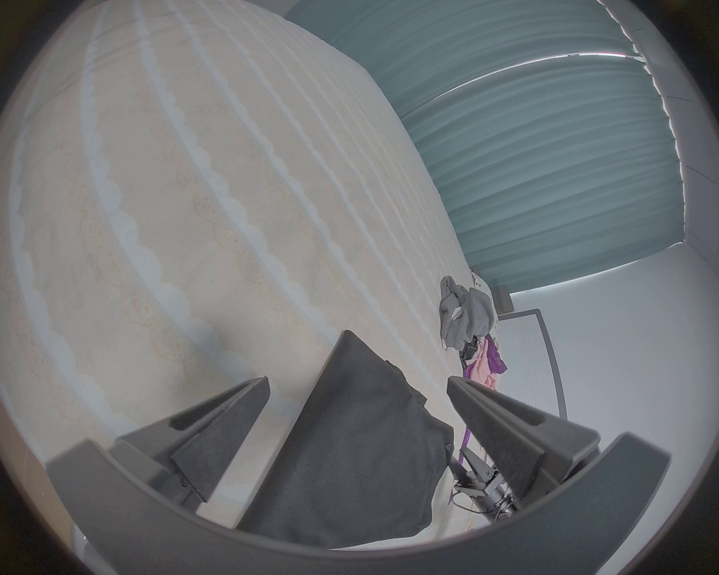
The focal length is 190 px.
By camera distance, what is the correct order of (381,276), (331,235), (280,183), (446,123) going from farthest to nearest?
1. (446,123)
2. (381,276)
3. (331,235)
4. (280,183)

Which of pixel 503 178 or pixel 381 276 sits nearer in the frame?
pixel 381 276

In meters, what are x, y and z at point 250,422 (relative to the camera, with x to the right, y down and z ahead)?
(-0.049, 0.062, 0.071)

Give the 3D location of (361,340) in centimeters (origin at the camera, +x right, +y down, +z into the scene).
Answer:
(0.3, 5.6, 20.6)

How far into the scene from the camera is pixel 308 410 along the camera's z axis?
0.440 ft

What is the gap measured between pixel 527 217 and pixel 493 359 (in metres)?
1.274

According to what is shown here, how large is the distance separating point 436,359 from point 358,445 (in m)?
0.278

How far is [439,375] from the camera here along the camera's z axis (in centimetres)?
38.3

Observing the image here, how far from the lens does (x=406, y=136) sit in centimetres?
86.3

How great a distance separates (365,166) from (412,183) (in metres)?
0.316

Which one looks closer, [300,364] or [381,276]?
[300,364]

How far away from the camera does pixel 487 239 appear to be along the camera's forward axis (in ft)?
4.554

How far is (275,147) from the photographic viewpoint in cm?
17.5

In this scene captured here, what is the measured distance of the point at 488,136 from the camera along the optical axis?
0.951 m

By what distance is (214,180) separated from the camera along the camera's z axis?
0.397ft

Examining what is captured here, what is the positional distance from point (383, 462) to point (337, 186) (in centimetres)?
34.2

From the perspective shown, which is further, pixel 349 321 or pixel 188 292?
pixel 349 321

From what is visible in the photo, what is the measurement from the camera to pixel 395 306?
0.294 metres

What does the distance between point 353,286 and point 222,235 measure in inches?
5.74

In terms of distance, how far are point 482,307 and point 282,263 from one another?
1.686 feet

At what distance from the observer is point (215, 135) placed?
12.1 cm

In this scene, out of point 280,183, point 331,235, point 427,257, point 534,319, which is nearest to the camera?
point 280,183

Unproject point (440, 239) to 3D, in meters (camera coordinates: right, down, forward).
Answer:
(0.311, -0.185, 0.692)
